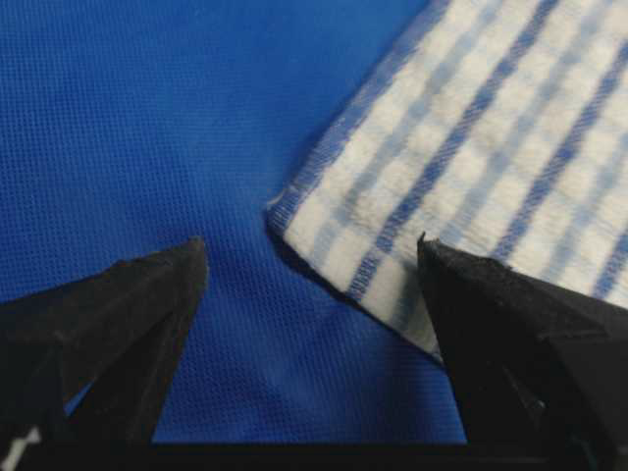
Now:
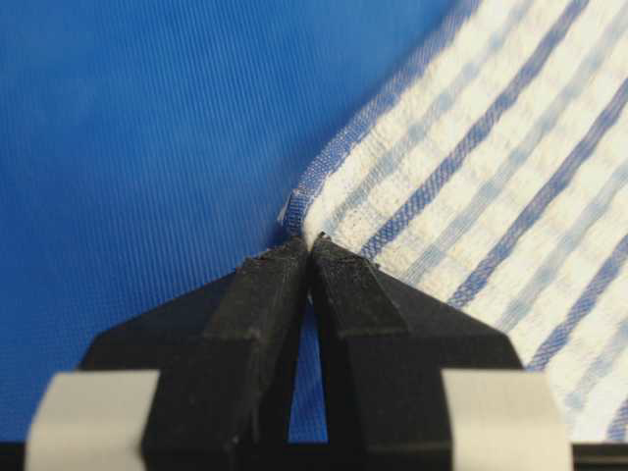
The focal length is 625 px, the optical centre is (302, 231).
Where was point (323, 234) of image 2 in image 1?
moved
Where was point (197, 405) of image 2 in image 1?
on the gripper
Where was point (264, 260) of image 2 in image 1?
on the gripper
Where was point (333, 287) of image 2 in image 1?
on the gripper
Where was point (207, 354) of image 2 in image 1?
on the gripper
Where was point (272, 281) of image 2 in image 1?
on the gripper
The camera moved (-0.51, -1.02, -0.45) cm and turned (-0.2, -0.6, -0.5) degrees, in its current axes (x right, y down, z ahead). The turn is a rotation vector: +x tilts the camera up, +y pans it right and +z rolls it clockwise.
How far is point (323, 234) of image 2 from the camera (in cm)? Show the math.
Match in image 1: it moved, so can't triangulate
Depth: about 16.0 cm
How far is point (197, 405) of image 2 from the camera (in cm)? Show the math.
Match in image 1: it moves with the camera, so can't triangulate
Depth: about 7.2 cm
